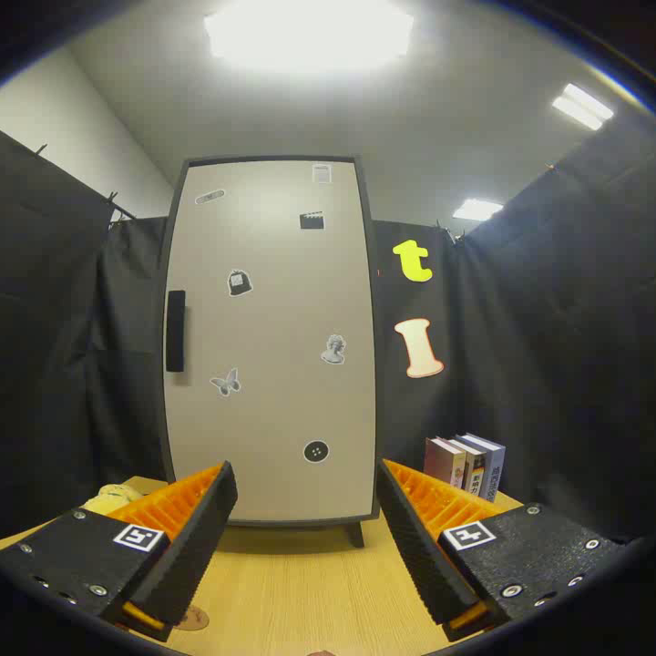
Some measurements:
**how wide the cabinet near (x=272, y=342) is in inches? Leave out the unit.**
13.8

